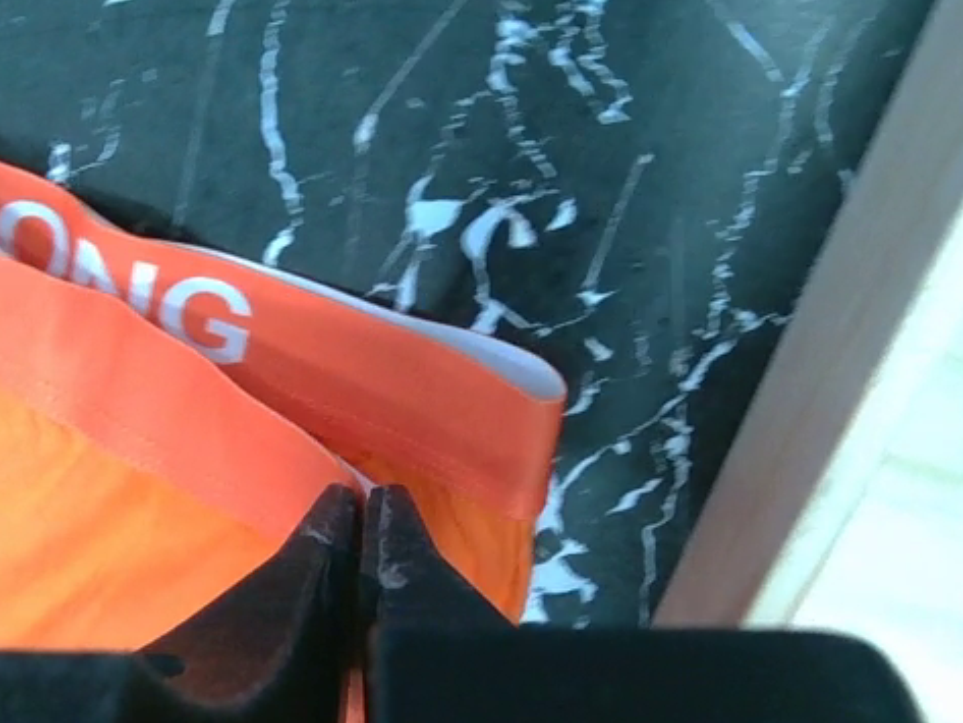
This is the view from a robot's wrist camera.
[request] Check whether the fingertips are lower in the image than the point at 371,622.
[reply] No
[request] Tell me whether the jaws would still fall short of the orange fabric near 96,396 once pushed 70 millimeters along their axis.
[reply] No
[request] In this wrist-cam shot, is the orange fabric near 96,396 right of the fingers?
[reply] No
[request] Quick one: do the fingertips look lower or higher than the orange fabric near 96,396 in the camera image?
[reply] Lower
